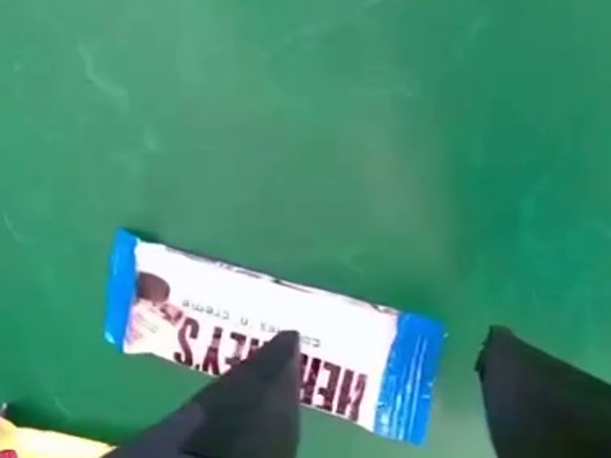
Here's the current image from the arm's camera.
does the gripper need to shift left to line up with the white-blue candy packet at (274, 307)
A: No
B: Yes
B: Yes
What distance along the pointing axis separates the jaws from the white-blue candy packet at (274, 307)?
A: 3.1 cm
B: 1.7 cm
C: 10.2 cm
D: 5.6 cm
A: 3.1 cm
